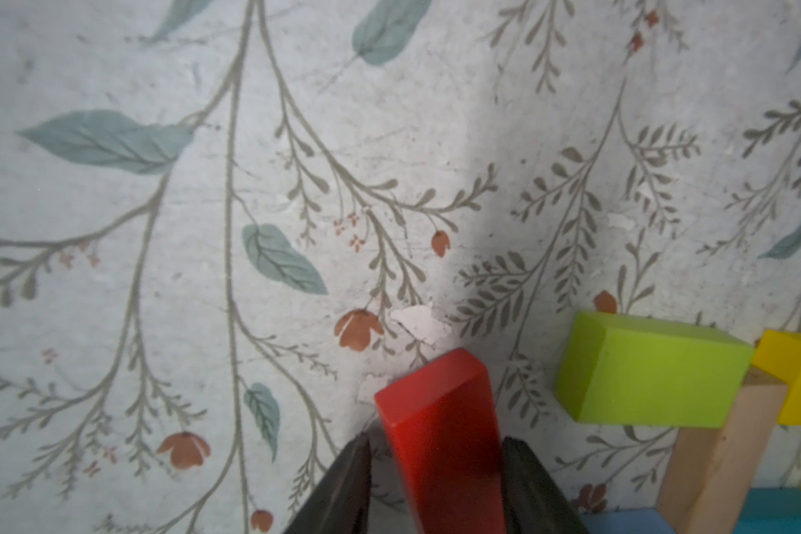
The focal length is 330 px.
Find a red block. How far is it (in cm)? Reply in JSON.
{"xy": [436, 407], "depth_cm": 8.4}
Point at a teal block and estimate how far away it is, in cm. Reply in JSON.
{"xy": [783, 524], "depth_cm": 14.1}
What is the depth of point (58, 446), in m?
0.085
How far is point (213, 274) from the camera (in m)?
0.083
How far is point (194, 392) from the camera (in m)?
0.089
